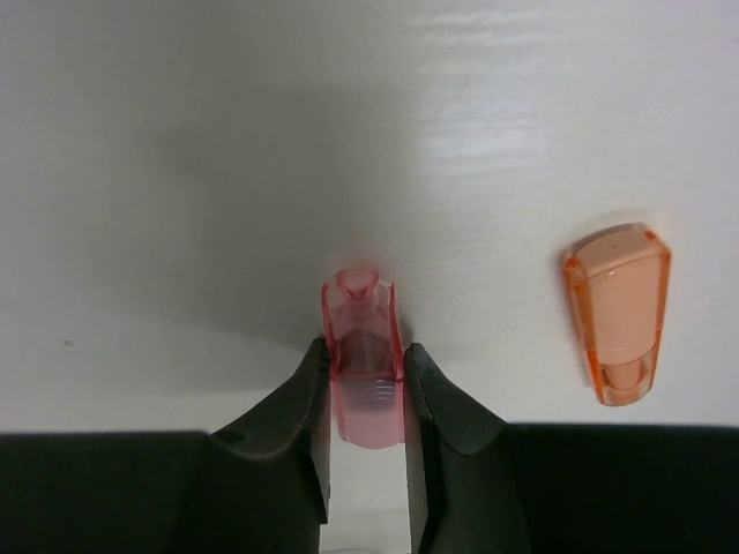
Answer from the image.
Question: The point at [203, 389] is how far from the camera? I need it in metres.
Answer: Around 0.160 metres.

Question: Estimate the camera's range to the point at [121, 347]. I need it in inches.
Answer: Around 5.6 inches.

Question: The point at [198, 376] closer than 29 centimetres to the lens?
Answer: Yep.

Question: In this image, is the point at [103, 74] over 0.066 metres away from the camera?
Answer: Yep.

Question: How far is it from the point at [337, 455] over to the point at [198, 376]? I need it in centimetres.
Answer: Around 7.8 centimetres.

